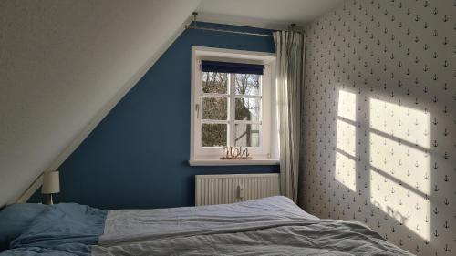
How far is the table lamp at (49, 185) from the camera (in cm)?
232.6
